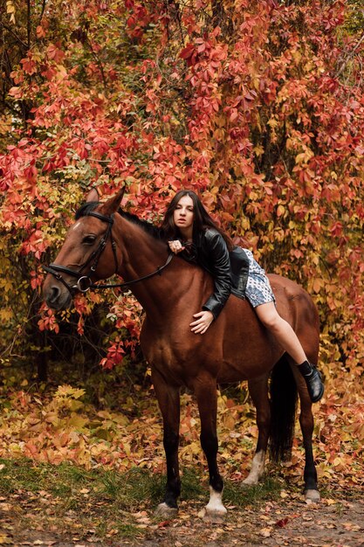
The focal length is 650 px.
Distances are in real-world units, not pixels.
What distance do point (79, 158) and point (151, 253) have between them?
1.86m

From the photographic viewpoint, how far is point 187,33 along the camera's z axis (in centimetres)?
709

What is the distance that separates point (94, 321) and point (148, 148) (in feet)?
10.5

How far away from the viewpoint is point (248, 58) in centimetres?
648

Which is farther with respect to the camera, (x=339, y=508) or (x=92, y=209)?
(x=339, y=508)

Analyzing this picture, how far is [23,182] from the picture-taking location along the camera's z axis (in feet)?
19.3

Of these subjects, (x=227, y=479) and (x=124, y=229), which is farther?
(x=227, y=479)

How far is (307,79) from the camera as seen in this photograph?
24.3 ft

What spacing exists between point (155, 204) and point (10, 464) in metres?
2.57

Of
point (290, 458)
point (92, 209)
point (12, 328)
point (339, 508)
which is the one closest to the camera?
point (92, 209)

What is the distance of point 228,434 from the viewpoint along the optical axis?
6969mm

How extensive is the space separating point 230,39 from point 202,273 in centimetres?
331

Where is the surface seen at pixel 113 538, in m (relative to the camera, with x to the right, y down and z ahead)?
(-0.44, 1.73, 4.23)

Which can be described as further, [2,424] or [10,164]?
[2,424]

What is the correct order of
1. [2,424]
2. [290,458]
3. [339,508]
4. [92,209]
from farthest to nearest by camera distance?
[2,424] > [290,458] > [339,508] > [92,209]

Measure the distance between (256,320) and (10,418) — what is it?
12.4 ft

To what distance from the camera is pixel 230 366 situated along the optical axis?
16.3 feet

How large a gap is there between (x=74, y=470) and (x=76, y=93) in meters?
3.68

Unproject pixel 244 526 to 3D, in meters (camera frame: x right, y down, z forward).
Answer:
(0.45, 1.79, 4.59)

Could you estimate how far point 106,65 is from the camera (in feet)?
27.4

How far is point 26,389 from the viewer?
28.7 feet

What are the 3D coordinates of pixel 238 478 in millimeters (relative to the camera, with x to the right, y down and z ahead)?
(506, 1826, 5781)

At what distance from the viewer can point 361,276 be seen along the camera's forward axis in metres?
8.68
